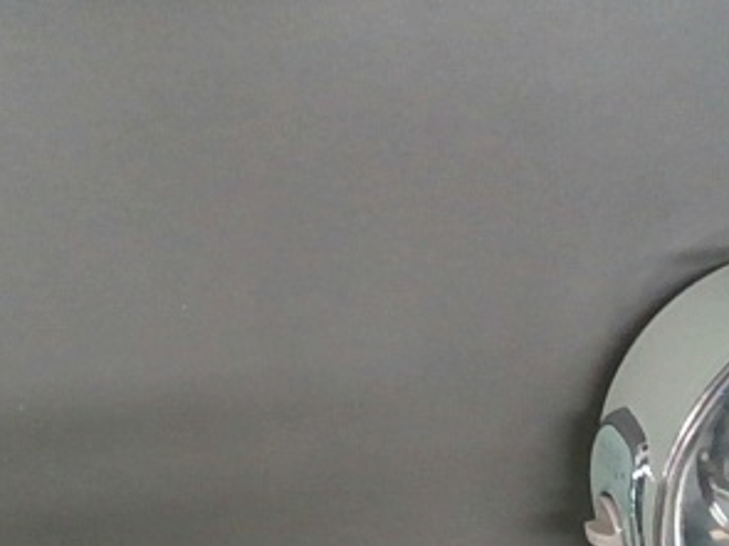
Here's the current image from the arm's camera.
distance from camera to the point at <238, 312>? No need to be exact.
Around 59 cm
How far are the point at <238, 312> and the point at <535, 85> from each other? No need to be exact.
Around 22 cm
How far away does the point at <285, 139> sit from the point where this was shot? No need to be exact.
Around 57 cm
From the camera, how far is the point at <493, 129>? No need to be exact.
Around 57 cm
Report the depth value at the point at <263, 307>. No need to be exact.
Around 59 cm
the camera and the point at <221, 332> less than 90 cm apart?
Yes
